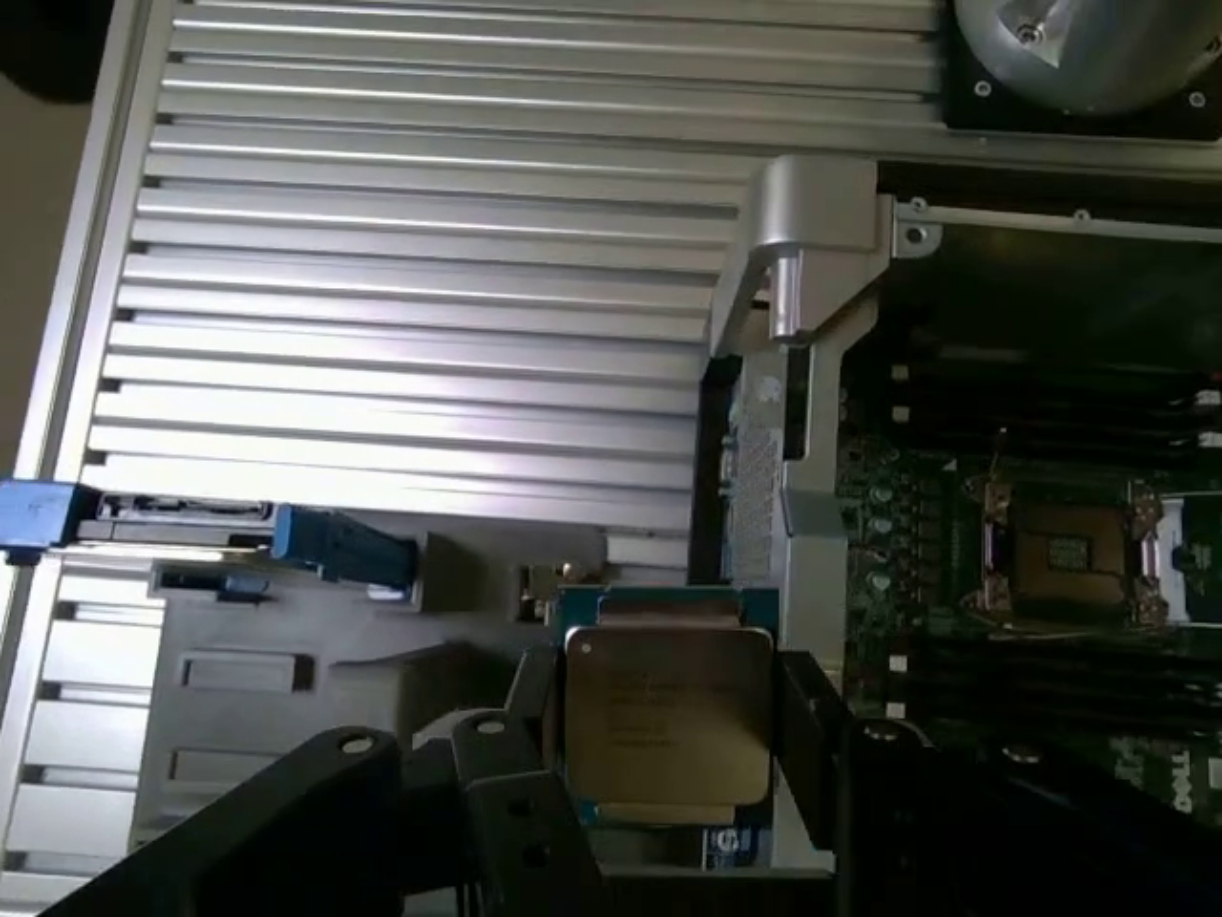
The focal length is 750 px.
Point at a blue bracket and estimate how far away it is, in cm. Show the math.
Position in the image: (337, 545)
Opposite edges: (339, 579), (349, 519)
Apparent size = sqrt((349 - 339)**2 + (579 - 519)**2) = 61 px
Real size ~ 2.1 cm
Depth = focal length * real size / apparent size = 750 * 2.1 / 61 = 25.8 cm
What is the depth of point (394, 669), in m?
0.230
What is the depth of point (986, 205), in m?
0.232
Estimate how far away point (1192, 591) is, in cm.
35.8
